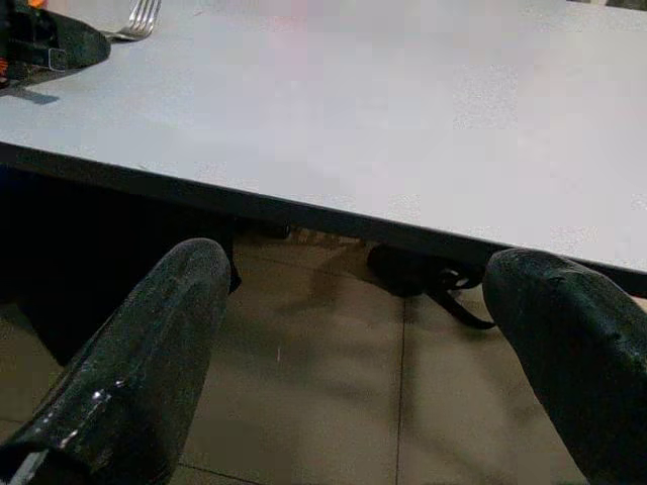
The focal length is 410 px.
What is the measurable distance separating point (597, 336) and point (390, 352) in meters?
0.862

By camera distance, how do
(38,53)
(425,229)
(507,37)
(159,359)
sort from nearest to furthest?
(159,359) → (425,229) → (38,53) → (507,37)

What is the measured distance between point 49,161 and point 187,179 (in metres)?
0.080

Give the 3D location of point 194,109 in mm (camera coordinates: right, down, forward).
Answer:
(-85, -84, 267)

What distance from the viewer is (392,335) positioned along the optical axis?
0.914 meters

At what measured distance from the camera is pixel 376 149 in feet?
0.828

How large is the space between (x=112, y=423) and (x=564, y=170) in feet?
0.894

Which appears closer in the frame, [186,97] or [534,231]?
[534,231]

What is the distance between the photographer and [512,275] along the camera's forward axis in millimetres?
89

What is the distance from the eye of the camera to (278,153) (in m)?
0.242

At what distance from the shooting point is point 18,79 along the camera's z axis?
26.5 centimetres

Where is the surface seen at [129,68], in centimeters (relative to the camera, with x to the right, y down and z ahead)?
(-14.5, -12.6, 30.4)

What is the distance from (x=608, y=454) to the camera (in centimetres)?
6.4

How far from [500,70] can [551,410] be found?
355 millimetres

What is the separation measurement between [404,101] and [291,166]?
0.117m

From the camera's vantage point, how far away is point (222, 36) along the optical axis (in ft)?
1.186

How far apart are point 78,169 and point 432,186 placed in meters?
0.196

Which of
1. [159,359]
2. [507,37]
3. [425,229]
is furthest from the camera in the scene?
[507,37]

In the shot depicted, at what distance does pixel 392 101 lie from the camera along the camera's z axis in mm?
298

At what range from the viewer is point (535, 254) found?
8.8 centimetres

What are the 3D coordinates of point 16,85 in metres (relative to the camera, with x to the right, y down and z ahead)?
(-0.202, -0.100, 0.269)

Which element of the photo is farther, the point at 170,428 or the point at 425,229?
the point at 425,229
